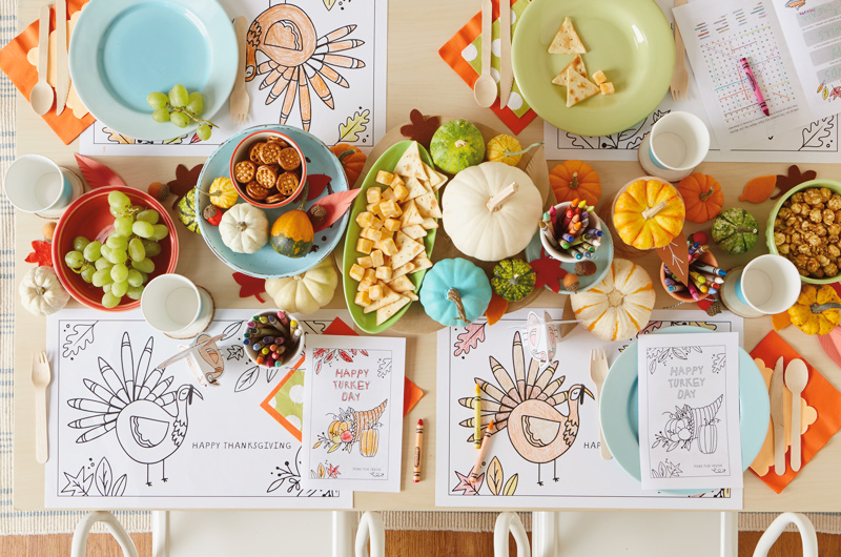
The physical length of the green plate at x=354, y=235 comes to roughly 257 millimeters.
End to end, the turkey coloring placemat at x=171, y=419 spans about 445 millimeters.
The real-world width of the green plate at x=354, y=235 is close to 116 millimeters.
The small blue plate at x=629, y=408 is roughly 235 millimeters across.
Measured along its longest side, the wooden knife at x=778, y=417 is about 166 millimeters.
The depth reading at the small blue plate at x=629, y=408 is 843 millimeters.
